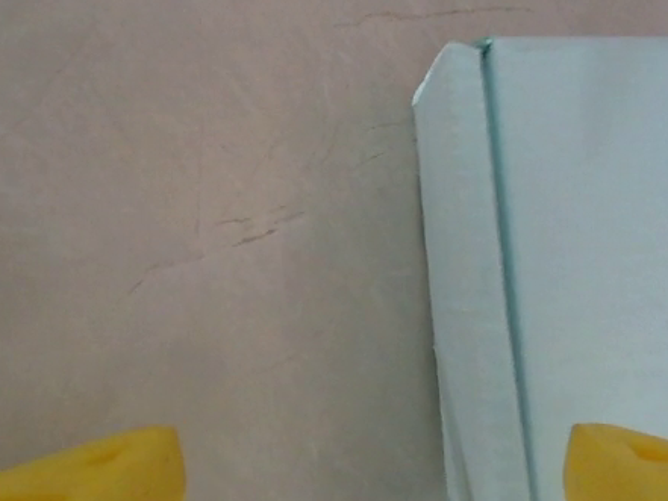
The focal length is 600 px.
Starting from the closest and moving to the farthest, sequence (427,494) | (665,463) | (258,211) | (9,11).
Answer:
(665,463) < (9,11) < (258,211) < (427,494)

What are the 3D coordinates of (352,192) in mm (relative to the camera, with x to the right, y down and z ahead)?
(4, -14, 139)

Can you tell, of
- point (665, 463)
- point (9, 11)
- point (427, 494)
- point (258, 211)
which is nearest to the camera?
point (665, 463)

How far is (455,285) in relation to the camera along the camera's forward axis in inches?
4.75

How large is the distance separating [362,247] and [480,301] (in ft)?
0.12

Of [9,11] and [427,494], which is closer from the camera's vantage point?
[9,11]

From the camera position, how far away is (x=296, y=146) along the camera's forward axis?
0.13 meters

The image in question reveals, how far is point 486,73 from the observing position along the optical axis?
0.11 meters

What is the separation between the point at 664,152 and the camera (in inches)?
4.65

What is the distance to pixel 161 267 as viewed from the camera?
11.6 cm

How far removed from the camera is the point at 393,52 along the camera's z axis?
147mm

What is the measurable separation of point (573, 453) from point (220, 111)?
0.09m

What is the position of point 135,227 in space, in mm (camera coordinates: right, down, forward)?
(-37, -4, 113)

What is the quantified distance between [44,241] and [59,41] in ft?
0.12

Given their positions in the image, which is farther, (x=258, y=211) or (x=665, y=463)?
(x=258, y=211)

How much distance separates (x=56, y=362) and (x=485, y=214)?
8.1 cm

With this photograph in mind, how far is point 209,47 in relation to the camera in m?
0.12

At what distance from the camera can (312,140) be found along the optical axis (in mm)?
134

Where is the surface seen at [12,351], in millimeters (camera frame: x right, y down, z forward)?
(-53, 17, 102)

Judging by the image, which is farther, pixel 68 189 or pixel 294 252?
pixel 294 252

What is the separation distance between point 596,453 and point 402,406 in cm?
6.7

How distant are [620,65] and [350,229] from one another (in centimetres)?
6.7

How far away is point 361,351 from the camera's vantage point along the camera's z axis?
0.456 ft
